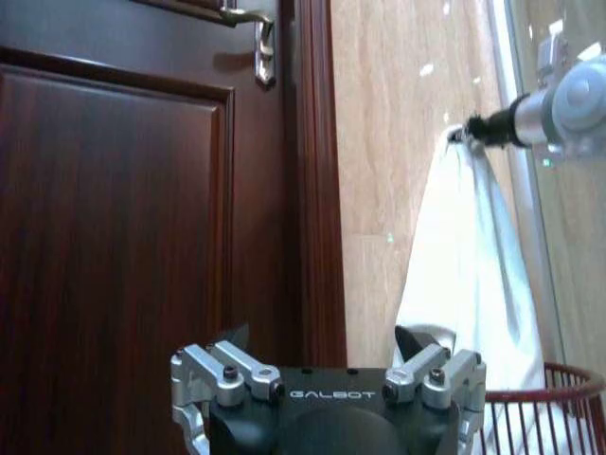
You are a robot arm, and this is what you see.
please estimate depth for pixel (221, 360)
I need it in m. No need to be exact. Format: JSON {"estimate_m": 0.14}
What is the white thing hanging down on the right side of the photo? It is a white piece of cloth, possibly a towel, held up by a robot arm.
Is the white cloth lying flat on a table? No, it's hanging.
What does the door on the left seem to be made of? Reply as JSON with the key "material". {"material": "wood"}
I need the actual distance from the hamper at (549, 399) to pixel (194, 162), not the on-screen one. I need it in m. No need to be exact. Format: JSON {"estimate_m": 0.64}
